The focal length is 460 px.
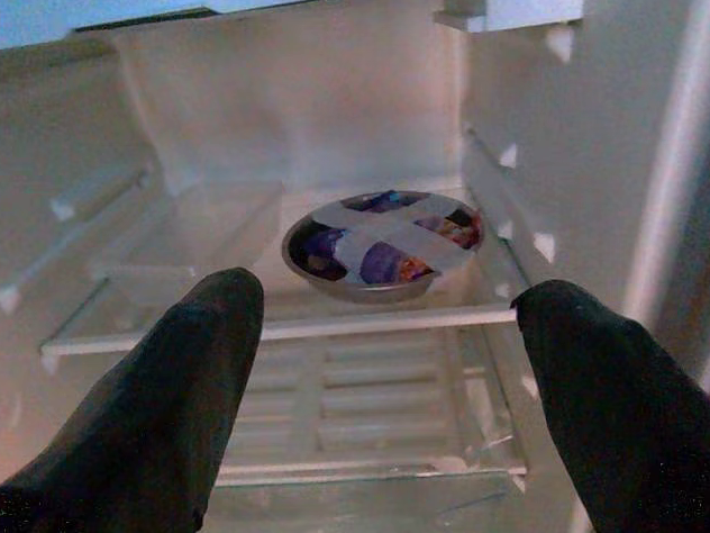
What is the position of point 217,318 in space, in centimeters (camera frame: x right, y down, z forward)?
(-2.4, 0.9, 7.7)

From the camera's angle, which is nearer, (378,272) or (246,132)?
(378,272)

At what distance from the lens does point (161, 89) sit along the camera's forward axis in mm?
445

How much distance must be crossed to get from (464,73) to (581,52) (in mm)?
231

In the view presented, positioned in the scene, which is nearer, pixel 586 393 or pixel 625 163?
pixel 586 393

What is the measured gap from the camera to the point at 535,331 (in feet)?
0.314

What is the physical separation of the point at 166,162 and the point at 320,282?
11.06 inches

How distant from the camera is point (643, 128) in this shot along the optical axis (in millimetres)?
161

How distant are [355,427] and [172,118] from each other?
35.2cm

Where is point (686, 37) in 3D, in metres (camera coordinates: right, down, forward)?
(0.098, -0.068, 0.134)

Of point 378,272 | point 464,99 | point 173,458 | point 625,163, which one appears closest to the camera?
point 173,458

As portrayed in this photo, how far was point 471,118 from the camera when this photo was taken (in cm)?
40.4

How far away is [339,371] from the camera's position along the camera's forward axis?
45.7 cm

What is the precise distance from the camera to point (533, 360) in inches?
3.84

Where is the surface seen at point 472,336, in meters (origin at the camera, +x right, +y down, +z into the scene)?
(0.118, 0.071, 0.462)

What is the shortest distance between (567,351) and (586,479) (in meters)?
0.021

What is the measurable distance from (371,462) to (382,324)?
0.530 feet

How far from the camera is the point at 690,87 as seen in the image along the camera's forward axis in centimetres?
13.6

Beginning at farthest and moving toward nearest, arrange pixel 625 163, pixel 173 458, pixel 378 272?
1. pixel 378 272
2. pixel 625 163
3. pixel 173 458

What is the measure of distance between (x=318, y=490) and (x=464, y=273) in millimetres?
246

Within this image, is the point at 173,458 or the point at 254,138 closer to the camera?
the point at 173,458

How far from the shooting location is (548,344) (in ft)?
0.293

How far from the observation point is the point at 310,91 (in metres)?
0.434
